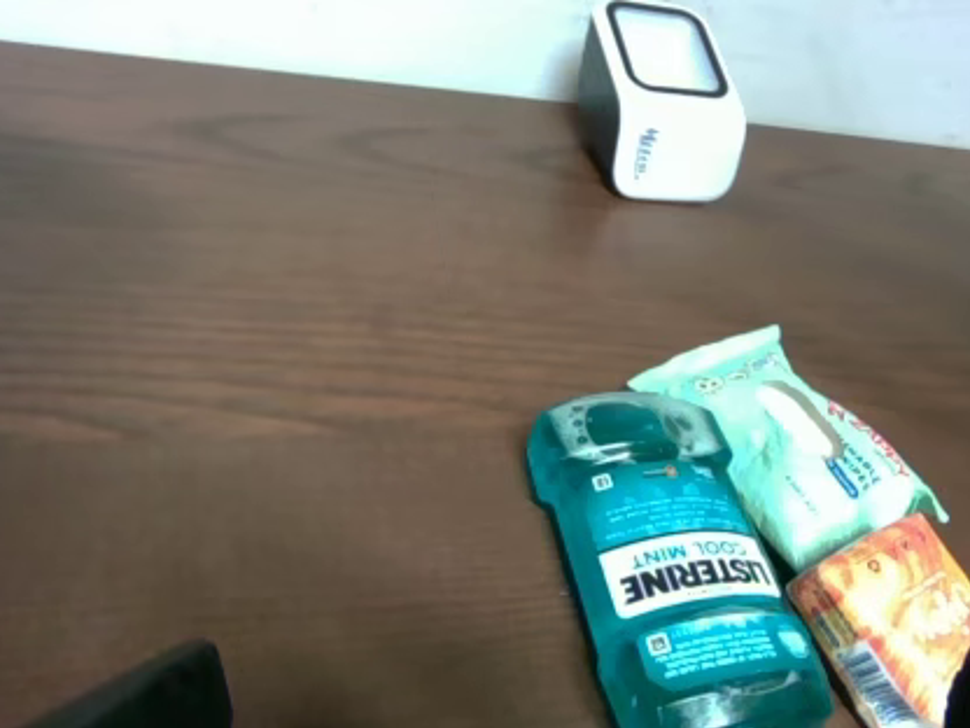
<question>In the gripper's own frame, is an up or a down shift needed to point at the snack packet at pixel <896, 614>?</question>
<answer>Down</answer>
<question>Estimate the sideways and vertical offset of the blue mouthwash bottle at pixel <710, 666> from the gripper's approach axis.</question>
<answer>Right 3.6 cm and down 8.2 cm</answer>
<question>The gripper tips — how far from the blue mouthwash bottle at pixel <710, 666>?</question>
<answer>Around 12.7 cm</answer>
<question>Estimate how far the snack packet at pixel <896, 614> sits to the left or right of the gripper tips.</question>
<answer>Right 9.9 cm</answer>
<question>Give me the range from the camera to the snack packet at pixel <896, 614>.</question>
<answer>Around 23.7 cm</answer>
